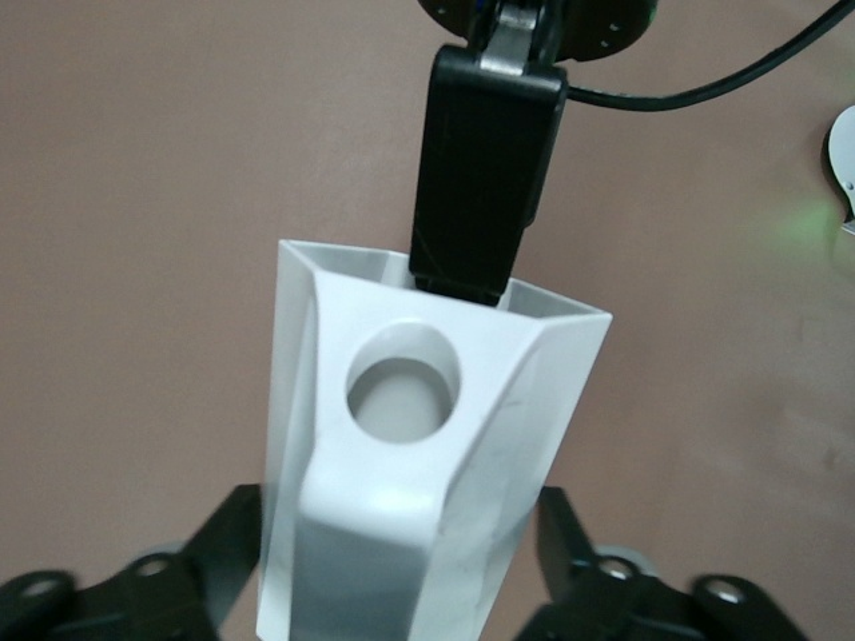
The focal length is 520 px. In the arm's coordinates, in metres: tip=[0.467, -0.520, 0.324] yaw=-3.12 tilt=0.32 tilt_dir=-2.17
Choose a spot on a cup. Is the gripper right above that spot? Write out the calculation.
Cup: pixel (416, 468)
Where the gripper would land: (399, 521)
Offset right in the picture ≈ -0.005 m, ignoring height (the point only appears right of the landing spot because of the viewpoint)
Offset up in the picture ≈ 0.023 m
Picture right, in the arm's axes = (cos(yaw), sin(yaw)) = (cos(-3.12), sin(-3.12)) = (-1.000, -0.022)
Picture up, in the arm's axes = (-sin(yaw), cos(yaw)) = (0.022, -1.000)
Move = offset right × picture right + offset up × picture up = -0.005 × (-1.000, -0.022) + 0.023 × (0.022, -1.000) = (0.006, -0.023) m
New position = tip + move = (0.467, -0.520) + (0.006, -0.023) = (0.473, -0.543) m
Distance to move = √(0.006² + (-0.023)²) = 0.024 m
Lined up (within 0.02 m)? 0.024 ≥ 0.02, so no
